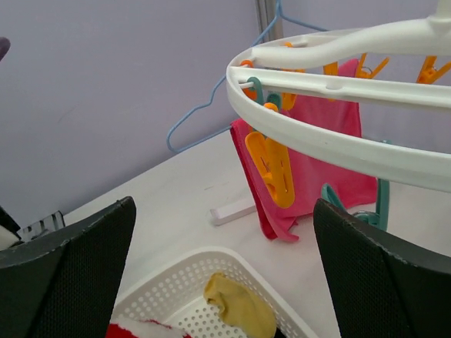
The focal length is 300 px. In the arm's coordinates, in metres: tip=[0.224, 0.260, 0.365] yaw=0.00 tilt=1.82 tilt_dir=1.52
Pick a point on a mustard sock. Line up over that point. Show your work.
Mustard sock: pixel (244, 310)
Spot straight below the gripper: below the picture
Offset right in the picture ~ -0.042 m
Offset up in the picture ~ 0.117 m
Picture right, in the arm's axes = (cos(yaw), sin(yaw)) = (cos(0.00), sin(0.00)) = (1.000, 0.000)
Picture up, in the arm's axes = (-sin(yaw), cos(yaw)) = (0.000, 1.000)
Move = offset right * picture right + offset up * picture up = -0.042 * (1.000, 0.000) + 0.117 * (0.000, 1.000) = (-0.042, 0.117) m
Target = tip + move = (0.224, 0.260) + (-0.042, 0.117) = (0.182, 0.377) m
Distance to move = sqrt((-0.042)**2 + 0.117**2) = 0.124 m
Lined up before moving (within 0.02 m)? 0.124 >= 0.02, so no
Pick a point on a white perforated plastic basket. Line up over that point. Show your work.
White perforated plastic basket: pixel (168, 297)
Spot straight below the gripper: below the picture
Offset right in the picture ~ -0.161 m
Offset up in the picture ~ 0.153 m
Picture right, in the arm's axes = (cos(yaw), sin(yaw)) = (cos(0.00), sin(0.00)) = (1.000, 0.000)
Picture up, in the arm's axes = (-sin(yaw), cos(yaw)) = (0.000, 1.000)
Move = offset right * picture right + offset up * picture up = -0.161 * (1.000, 0.000) + 0.153 * (0.000, 1.000) = (-0.161, 0.153) m
Target = tip + move = (0.224, 0.260) + (-0.161, 0.153) = (0.063, 0.413) m
Distance to move = sqrt((-0.161)**2 + 0.153**2) = 0.222 m
Lined up before moving (within 0.02 m)? 0.222 >= 0.02, so no
